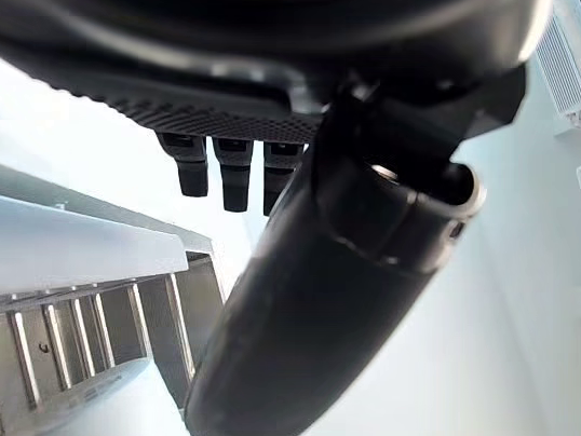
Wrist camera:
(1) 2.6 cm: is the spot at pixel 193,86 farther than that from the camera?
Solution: Yes
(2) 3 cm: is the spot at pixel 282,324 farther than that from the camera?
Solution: Yes
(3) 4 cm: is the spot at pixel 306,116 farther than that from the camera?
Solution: Yes
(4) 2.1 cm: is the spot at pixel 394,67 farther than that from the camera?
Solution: Yes
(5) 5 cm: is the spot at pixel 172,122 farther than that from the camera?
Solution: Yes
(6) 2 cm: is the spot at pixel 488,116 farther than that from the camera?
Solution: Yes
